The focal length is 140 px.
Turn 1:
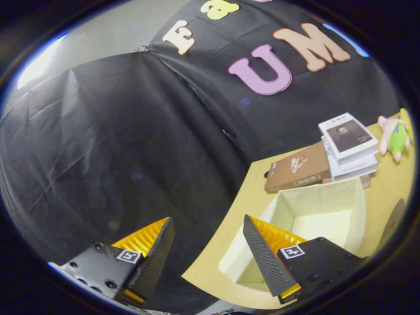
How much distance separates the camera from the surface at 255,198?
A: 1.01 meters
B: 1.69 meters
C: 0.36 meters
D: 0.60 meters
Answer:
D
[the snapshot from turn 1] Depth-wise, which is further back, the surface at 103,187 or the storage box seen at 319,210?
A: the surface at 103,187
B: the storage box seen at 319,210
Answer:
A
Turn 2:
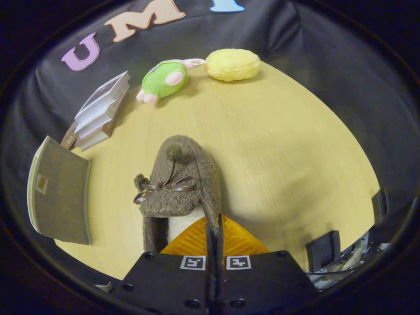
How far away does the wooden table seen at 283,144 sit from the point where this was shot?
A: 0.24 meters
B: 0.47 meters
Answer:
A
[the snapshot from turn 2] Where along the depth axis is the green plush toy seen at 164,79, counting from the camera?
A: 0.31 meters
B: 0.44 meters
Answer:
A
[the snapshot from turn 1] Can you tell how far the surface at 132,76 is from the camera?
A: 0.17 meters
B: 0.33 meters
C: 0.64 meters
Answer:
C
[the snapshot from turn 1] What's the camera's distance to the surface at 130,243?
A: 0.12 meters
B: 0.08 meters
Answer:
B
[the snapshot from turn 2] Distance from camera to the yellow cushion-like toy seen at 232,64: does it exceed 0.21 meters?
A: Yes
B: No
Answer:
A
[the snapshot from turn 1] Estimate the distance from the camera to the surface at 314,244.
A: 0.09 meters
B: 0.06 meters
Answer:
B
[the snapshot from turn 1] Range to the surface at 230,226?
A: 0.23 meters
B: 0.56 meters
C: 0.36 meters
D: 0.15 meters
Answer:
B
